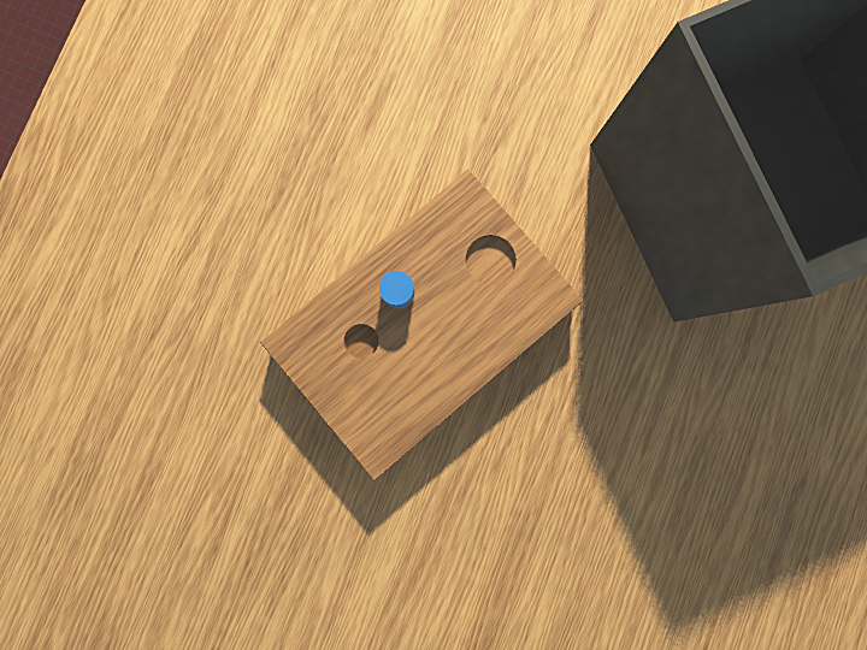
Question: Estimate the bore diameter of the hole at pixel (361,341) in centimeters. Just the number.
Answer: 2.1

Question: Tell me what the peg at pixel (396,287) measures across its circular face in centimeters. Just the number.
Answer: 2.0

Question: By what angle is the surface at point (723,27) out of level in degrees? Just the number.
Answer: 90

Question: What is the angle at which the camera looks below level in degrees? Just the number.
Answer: 86

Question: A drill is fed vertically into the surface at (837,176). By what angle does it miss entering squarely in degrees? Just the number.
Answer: 0

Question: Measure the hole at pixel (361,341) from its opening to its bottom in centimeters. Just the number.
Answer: 0.8

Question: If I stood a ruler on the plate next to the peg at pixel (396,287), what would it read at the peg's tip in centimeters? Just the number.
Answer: 1.9

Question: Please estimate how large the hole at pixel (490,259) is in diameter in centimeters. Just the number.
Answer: 3.1

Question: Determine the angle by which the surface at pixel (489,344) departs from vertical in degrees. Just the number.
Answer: 90

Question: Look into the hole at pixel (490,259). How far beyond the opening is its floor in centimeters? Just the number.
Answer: 0.5

